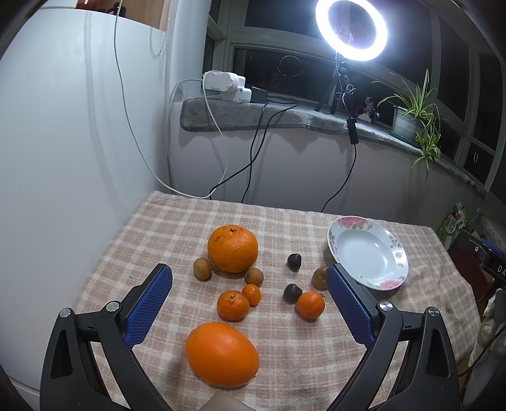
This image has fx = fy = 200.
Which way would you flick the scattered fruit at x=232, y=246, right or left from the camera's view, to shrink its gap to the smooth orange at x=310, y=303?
right

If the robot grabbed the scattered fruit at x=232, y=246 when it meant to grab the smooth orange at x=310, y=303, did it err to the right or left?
left

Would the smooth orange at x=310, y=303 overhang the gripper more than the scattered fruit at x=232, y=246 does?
no

